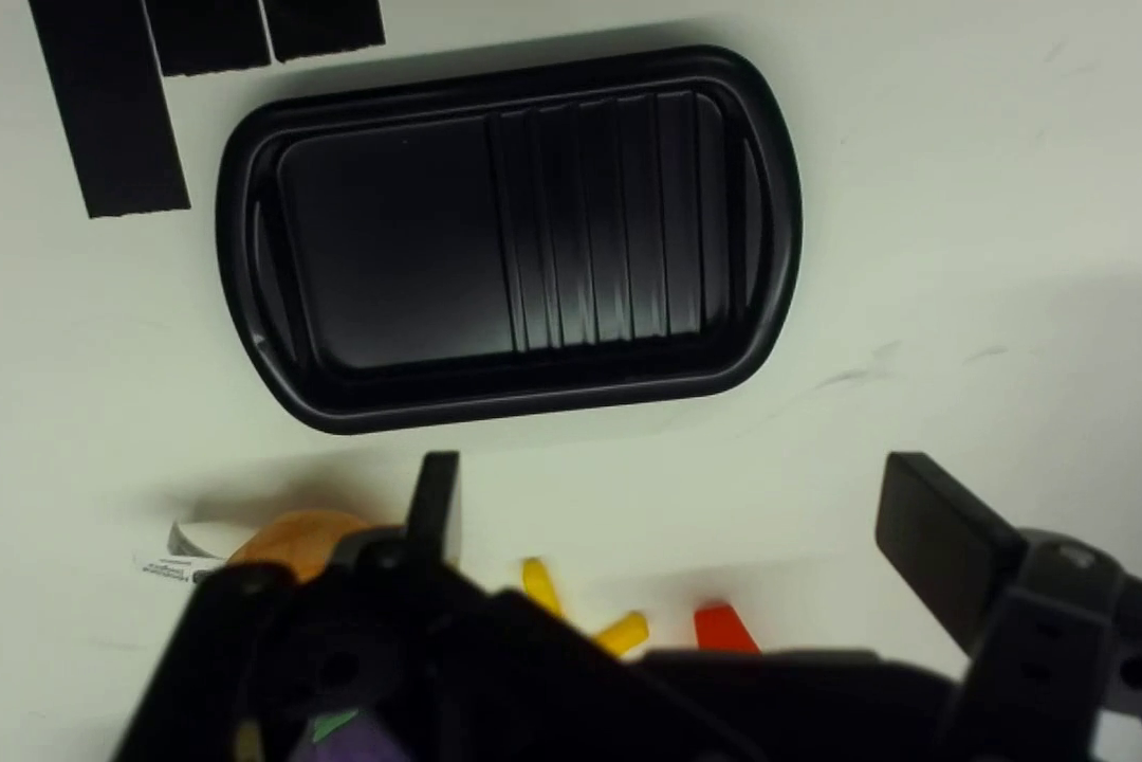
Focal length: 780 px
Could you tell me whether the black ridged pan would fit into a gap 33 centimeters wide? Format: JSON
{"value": true}

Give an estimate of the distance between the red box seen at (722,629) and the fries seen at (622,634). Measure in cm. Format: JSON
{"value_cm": 5.5}

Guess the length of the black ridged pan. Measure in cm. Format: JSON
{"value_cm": 25.8}

